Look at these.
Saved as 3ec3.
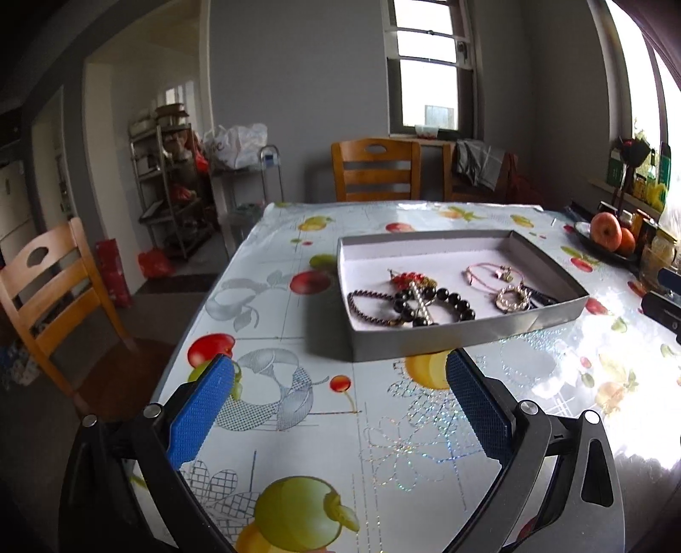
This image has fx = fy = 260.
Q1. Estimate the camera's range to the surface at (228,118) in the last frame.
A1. 108.5 centimetres

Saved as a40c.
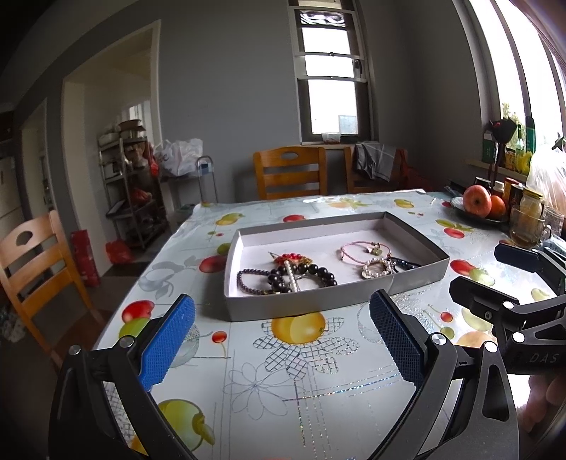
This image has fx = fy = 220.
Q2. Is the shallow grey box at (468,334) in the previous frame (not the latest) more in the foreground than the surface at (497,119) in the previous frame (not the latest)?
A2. yes

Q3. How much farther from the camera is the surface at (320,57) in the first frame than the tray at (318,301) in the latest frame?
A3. 71.8 centimetres

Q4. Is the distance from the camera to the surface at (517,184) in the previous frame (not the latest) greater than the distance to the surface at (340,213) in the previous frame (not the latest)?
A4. yes

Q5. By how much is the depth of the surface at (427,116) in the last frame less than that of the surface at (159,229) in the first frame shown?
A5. 95.0 centimetres

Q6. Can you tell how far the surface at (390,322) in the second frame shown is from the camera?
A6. 8.6 centimetres

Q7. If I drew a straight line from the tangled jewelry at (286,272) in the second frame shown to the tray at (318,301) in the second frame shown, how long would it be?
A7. 8.0 centimetres

